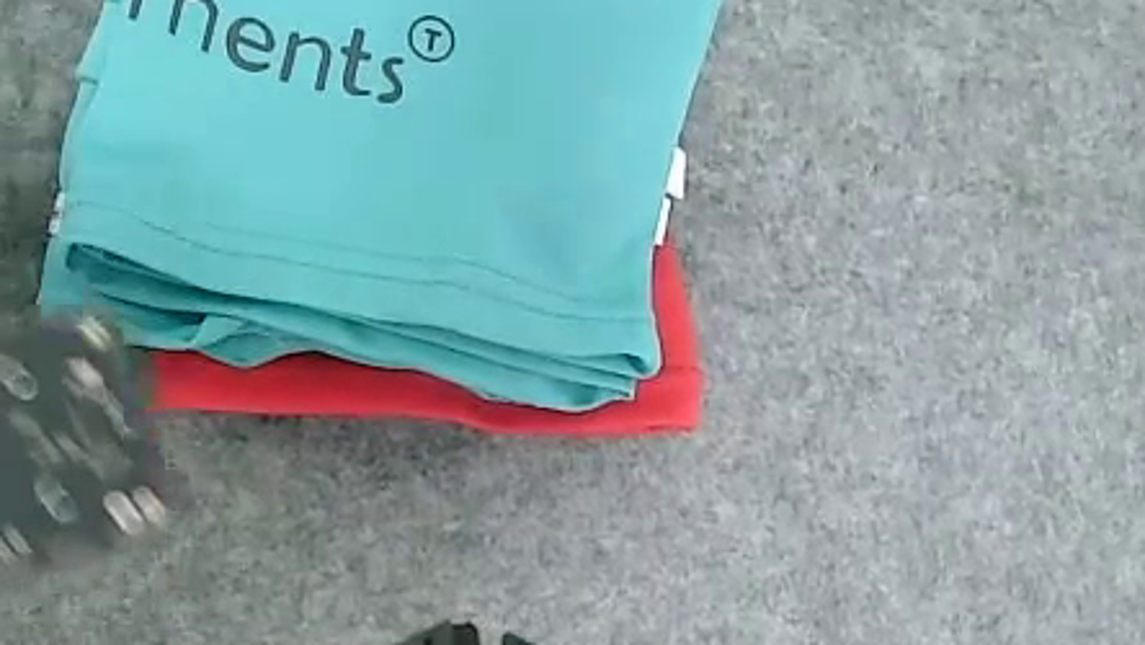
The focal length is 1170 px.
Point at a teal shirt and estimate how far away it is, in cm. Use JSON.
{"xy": [411, 83], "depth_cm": 28.5}
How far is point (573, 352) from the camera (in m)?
0.282
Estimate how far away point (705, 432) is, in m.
0.356
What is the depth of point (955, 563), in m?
0.388
